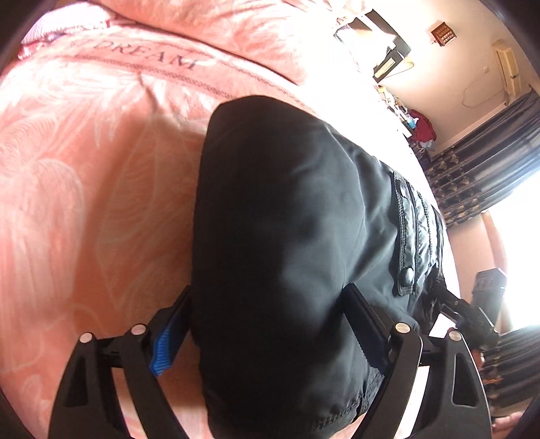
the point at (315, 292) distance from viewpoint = 9 centimeters
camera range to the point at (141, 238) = 12 centimeters
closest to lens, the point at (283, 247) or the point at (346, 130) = the point at (283, 247)
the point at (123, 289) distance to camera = 10 centimeters
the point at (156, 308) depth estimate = 11 centimeters
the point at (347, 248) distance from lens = 12 centimeters
